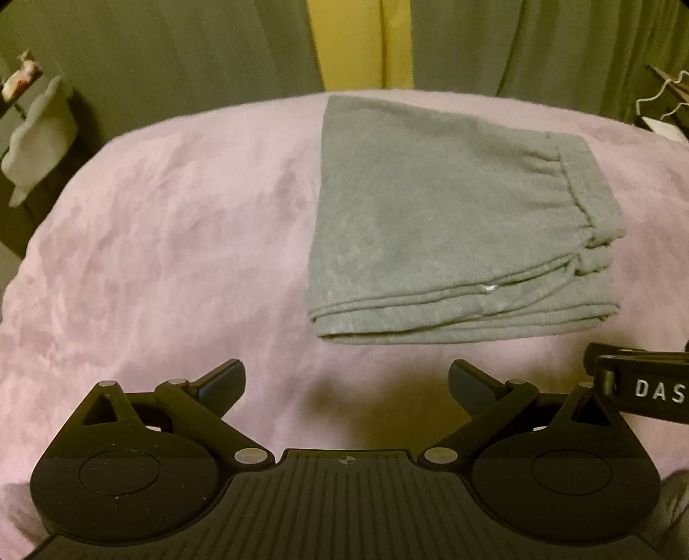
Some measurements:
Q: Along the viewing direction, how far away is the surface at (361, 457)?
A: 63mm
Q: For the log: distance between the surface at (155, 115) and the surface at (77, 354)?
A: 1225mm
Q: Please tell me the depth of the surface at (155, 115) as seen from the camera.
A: 1072mm
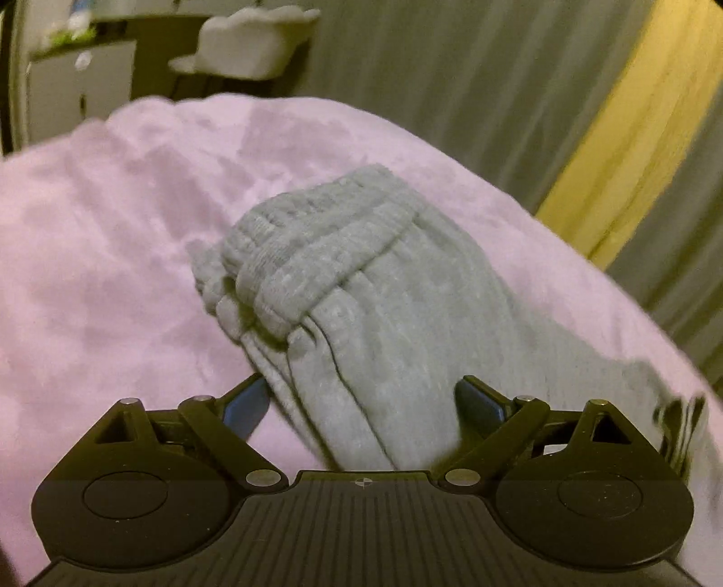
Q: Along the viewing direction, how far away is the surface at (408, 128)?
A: 1095mm
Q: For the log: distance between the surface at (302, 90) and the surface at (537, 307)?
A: 1341mm
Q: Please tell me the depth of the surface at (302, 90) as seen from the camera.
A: 1194mm
